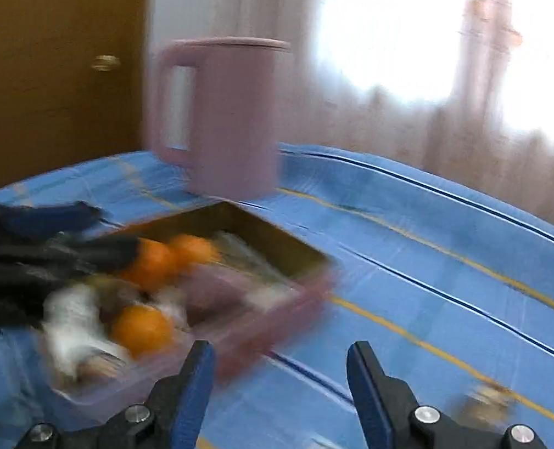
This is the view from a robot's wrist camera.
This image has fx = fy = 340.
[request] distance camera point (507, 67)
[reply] 117.3 cm.
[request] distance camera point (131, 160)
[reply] 47.8 cm.
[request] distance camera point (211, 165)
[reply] 42.8 cm.
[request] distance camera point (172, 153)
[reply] 41.7 cm.
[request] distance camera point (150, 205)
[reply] 40.5 cm.
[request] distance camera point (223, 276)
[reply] 20.3 cm.
